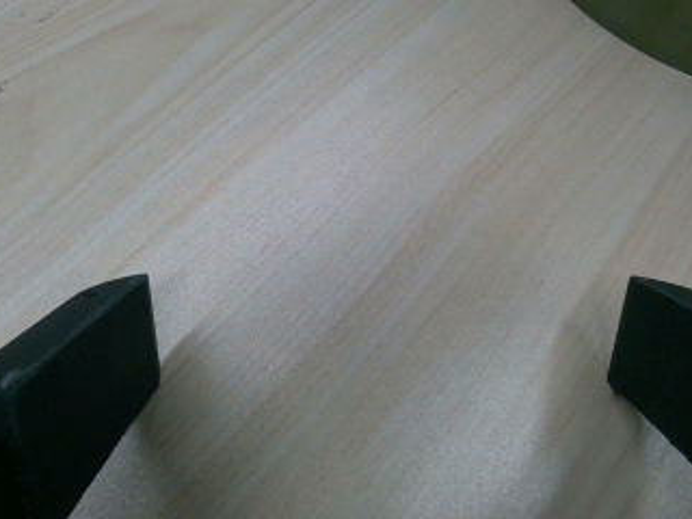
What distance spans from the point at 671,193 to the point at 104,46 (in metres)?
0.17

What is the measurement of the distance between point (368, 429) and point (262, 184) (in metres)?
0.06

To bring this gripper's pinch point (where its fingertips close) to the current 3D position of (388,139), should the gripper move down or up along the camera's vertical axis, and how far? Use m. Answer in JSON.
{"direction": "up", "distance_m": 0.039}

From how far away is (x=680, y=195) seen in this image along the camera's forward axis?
0.12m

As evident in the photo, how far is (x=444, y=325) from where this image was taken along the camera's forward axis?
10.3 cm

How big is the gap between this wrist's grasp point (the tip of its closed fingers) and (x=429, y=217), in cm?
2.0

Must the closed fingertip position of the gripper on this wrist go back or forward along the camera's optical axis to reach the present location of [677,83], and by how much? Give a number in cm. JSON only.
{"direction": "forward", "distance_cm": 2.4}

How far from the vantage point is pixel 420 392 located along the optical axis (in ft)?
0.32

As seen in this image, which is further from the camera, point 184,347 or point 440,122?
point 440,122

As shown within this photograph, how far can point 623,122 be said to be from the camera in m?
0.13

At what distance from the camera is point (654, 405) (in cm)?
7.8

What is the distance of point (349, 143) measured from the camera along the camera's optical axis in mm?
125

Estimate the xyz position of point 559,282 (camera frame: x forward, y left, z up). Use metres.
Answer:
(0.108, -0.049, -0.005)

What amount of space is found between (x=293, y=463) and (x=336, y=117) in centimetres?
8.8

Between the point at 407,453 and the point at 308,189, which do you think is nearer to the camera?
the point at 407,453

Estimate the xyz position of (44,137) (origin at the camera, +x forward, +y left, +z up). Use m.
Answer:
(0.124, 0.081, 0.033)

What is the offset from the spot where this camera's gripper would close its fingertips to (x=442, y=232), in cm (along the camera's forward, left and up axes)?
(0.0, -1.4, 1.3)

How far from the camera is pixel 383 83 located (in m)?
0.14

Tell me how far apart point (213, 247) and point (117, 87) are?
0.204 ft

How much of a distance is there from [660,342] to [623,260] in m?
0.04

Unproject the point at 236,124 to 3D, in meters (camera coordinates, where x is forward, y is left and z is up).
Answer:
(0.127, 0.030, 0.037)

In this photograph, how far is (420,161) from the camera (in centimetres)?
12.2

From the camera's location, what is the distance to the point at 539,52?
14.1 centimetres

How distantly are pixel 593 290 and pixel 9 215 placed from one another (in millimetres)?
140

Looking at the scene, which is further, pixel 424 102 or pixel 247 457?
pixel 424 102
